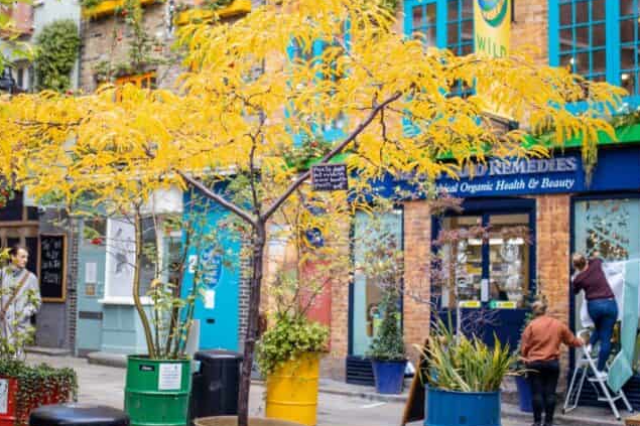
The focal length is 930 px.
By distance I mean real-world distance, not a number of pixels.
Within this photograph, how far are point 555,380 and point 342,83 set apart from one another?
23.6 ft

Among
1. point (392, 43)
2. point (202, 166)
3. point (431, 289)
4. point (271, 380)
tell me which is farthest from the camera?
point (431, 289)

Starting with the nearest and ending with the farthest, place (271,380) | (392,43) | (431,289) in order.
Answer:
(392,43) < (271,380) < (431,289)

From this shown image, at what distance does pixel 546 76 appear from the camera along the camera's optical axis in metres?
6.65

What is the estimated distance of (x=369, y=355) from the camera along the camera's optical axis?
51.3 ft

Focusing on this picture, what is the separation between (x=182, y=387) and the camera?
31.5 feet

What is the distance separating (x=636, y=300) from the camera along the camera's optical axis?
44.4 ft

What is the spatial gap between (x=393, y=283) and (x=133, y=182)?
6616 millimetres

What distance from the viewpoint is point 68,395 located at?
303 inches

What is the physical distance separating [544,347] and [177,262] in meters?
4.98

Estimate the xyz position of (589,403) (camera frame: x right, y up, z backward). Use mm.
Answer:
(4023, -2850, -13933)

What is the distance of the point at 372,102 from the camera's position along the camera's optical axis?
6.75m

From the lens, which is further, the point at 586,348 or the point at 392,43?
the point at 586,348

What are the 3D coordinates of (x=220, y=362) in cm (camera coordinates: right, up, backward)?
(-100, -149, -922)

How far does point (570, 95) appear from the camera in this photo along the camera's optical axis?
7.12 metres

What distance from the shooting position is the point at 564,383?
1420 centimetres

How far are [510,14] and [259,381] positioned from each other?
316 inches

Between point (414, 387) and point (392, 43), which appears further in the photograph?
point (414, 387)

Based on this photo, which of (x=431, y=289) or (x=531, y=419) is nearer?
(x=531, y=419)

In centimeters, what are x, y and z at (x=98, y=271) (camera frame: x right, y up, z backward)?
(-510, -134, -2118)

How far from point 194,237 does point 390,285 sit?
16.3 ft

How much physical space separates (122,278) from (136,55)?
4.95 m

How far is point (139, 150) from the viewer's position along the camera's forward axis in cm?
870
